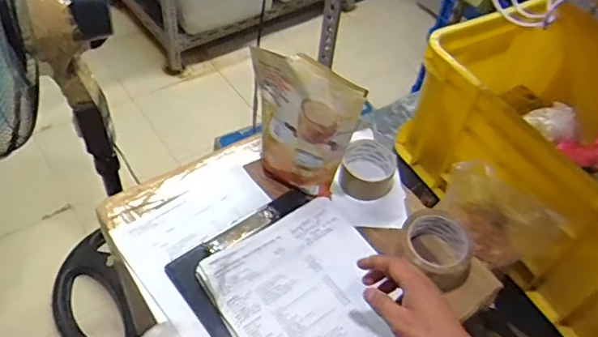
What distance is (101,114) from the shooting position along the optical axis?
104.3 cm

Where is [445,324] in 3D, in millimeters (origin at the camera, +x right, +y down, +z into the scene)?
(145, 154, 518)

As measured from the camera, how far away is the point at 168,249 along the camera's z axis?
0.720m

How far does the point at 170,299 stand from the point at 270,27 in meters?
2.117

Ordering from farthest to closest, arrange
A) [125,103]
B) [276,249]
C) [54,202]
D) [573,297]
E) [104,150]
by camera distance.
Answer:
1. [125,103]
2. [54,202]
3. [104,150]
4. [573,297]
5. [276,249]

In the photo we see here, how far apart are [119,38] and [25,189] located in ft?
2.838

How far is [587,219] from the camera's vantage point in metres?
0.714

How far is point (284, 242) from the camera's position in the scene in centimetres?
73.3

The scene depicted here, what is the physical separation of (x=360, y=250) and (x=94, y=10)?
553 mm

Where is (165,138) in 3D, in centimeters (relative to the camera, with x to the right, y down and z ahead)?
(-53.8, -11.9, 211.4)

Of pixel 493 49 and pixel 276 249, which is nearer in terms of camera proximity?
pixel 276 249

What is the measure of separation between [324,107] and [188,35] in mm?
1740

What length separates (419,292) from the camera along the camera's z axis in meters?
0.537

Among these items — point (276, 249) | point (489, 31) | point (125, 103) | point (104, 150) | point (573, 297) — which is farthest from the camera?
point (125, 103)

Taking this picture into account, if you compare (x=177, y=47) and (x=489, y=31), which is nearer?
(x=489, y=31)

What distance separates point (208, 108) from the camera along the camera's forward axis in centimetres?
226.3

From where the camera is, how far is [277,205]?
781mm

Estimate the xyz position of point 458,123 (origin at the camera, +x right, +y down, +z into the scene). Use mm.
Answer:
(267, -75, 876)

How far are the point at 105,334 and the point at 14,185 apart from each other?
29.26 inches

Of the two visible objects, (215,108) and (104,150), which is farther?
(215,108)

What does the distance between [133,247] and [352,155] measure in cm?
36.6

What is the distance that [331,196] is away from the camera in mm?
806

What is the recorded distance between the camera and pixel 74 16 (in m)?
0.810
